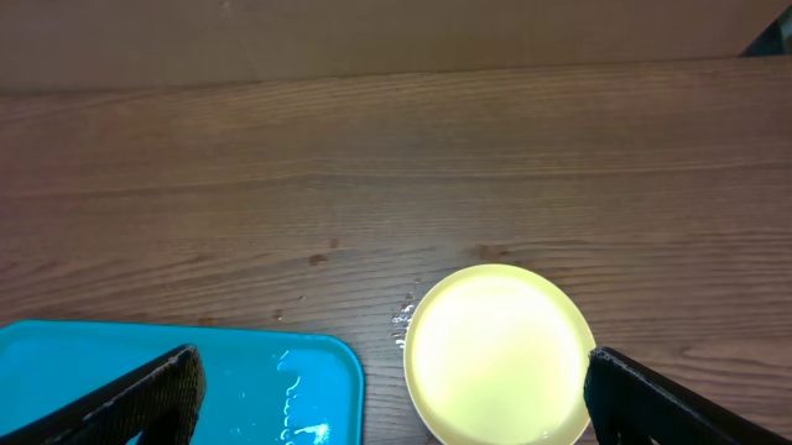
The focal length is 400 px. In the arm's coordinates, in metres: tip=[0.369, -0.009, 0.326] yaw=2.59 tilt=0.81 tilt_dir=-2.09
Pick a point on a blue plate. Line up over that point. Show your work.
Blue plate: at (285, 377)
Spot straight below the gripper: (403, 379)
Error right in the image ≈ -0.122 m
Error up in the image ≈ 0.001 m
Image right, in the arm's axes = (cos(yaw), sin(yaw)) = (cos(2.59), sin(2.59)) = (-0.852, 0.524)
Image up, in the arm's axes = (-sin(yaw), cos(yaw)) = (-0.524, -0.852)
Move = error right × image right + error up × image up = -0.122 × (-0.852, 0.524) + 0.001 × (-0.524, -0.852) = (0.103, -0.065) m
Target = tip + move = (0.369, -0.009) + (0.103, -0.065) = (0.472, -0.074) m
Distance to move = √(0.103² + (-0.065)²) = 0.122 m
Already lined up (within 0.02 m)? 0.122 ≥ 0.02, so no
